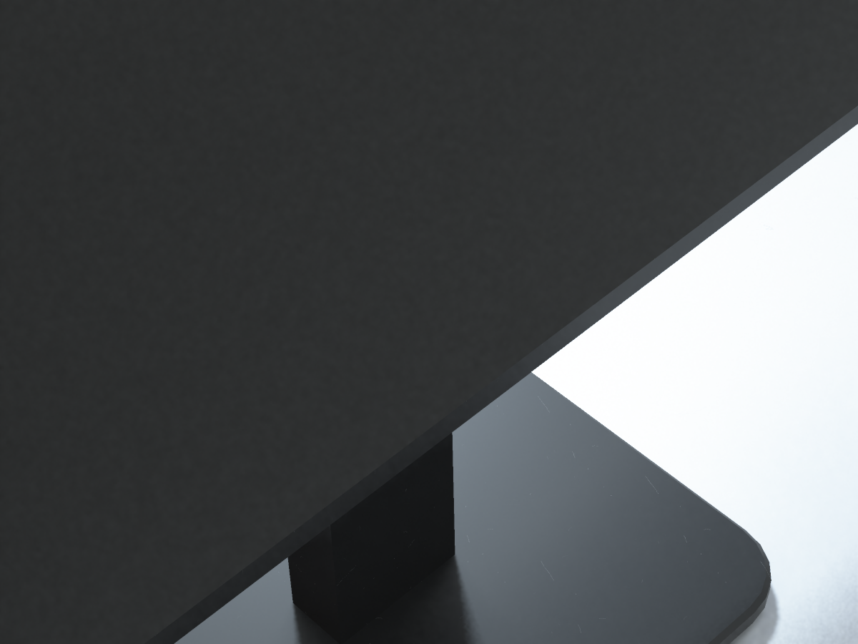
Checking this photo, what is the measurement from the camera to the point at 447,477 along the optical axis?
76.1cm

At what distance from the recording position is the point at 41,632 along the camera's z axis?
61.8 centimetres

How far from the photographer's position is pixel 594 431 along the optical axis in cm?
83.3

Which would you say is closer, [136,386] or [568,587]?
[136,386]

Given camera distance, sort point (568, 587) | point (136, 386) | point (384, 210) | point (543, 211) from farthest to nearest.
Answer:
point (568, 587), point (543, 211), point (384, 210), point (136, 386)

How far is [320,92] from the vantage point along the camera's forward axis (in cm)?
57.8

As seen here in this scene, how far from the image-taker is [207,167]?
1.839 ft

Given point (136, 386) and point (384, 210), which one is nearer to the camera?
point (136, 386)

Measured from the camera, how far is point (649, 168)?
725 millimetres

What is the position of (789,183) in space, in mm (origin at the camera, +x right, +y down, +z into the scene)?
(151, -58, 935)

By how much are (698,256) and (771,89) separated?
0.522 ft

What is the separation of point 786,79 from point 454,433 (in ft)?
0.598

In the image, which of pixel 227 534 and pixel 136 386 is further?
pixel 227 534

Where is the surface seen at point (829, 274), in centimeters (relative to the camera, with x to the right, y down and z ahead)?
(16.1, -1.9, 89.9)

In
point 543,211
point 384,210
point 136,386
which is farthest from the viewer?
point 543,211

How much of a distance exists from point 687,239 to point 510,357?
0.088 m

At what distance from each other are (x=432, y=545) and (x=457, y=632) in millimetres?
31

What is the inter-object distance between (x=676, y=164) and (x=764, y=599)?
0.524 feet

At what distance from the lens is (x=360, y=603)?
0.764m

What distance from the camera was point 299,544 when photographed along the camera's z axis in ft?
2.278

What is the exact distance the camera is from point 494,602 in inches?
30.76

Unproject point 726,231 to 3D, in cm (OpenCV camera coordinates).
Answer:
(12.2, -3.7, 91.7)

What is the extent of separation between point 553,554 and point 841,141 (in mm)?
259
